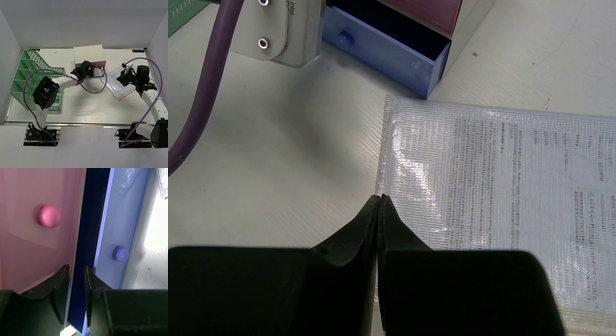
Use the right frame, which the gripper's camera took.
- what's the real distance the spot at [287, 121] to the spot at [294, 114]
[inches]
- Roughly 0.5 inches.
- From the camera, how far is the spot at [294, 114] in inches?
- Roughly 13.2 inches.
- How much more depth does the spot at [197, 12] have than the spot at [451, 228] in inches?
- Roughly 2.8 inches.
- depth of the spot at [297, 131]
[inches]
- Roughly 13.0 inches.
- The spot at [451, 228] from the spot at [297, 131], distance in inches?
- Roughly 8.4 inches.
